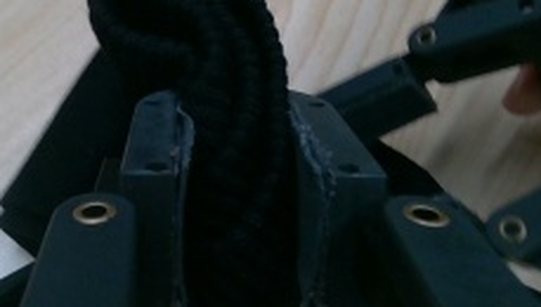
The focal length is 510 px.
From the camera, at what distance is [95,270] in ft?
0.194

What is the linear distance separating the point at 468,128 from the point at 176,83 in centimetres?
12.2

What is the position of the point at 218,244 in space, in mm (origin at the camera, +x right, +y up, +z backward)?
(-9, -15, -88)

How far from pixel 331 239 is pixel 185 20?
5.4cm

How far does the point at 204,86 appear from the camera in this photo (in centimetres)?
9.6

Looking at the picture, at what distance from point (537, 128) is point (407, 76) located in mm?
73

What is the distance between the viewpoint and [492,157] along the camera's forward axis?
0.185m

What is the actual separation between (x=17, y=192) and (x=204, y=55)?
0.260 ft

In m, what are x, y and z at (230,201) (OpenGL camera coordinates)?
(-0.007, -0.008, -0.091)

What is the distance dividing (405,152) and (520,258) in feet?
0.229

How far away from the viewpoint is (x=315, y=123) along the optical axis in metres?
0.095

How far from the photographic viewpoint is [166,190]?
0.076m

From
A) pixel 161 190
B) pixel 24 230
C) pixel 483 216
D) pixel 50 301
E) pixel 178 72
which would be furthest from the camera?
pixel 483 216

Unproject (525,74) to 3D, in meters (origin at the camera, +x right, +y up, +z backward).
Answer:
(0.072, 0.023, -0.160)

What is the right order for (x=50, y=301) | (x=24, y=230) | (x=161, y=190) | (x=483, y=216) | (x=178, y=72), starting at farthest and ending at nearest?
(x=483, y=216) → (x=24, y=230) → (x=178, y=72) → (x=161, y=190) → (x=50, y=301)

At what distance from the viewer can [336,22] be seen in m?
0.205

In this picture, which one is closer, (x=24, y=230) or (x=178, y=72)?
(x=178, y=72)

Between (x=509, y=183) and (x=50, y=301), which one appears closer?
(x=50, y=301)

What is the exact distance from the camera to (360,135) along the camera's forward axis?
0.155m

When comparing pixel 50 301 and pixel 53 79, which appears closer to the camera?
pixel 50 301

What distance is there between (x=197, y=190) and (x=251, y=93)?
0.068 feet

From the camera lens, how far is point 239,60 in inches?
3.91

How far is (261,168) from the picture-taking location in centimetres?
9.4
